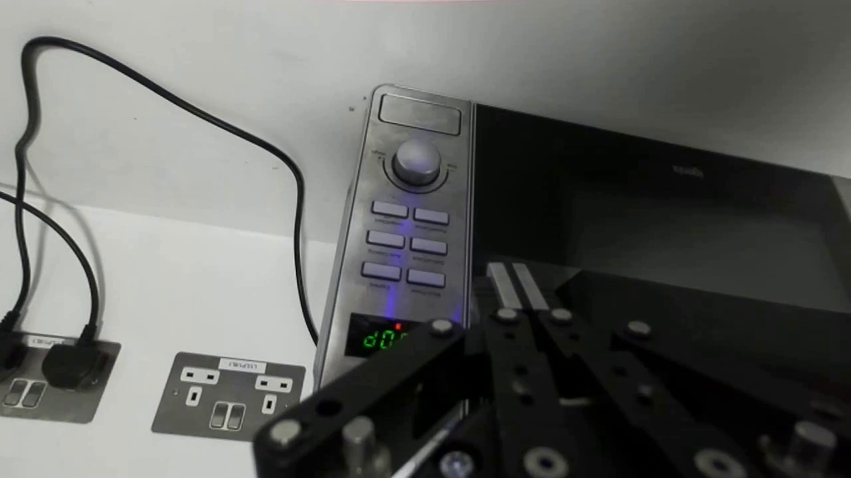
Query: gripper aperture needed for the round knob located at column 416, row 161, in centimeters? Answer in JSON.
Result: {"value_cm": 3.2}
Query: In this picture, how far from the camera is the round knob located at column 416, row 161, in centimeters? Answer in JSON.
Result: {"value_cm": 29.6}
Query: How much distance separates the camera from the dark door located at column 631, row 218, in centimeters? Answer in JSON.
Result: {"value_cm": 32.7}
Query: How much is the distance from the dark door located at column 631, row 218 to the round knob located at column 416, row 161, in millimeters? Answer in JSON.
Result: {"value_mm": 162}
